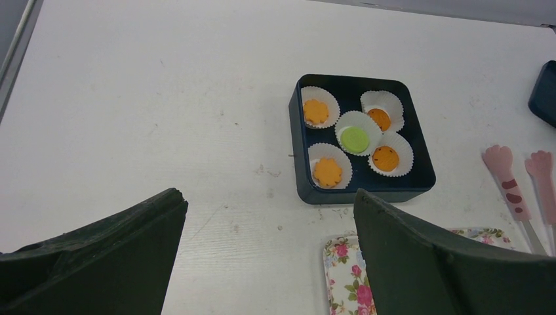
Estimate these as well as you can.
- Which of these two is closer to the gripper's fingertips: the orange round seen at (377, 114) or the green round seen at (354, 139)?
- the green round
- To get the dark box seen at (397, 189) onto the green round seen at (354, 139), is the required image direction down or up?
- up
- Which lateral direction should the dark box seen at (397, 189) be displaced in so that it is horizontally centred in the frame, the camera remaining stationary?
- left
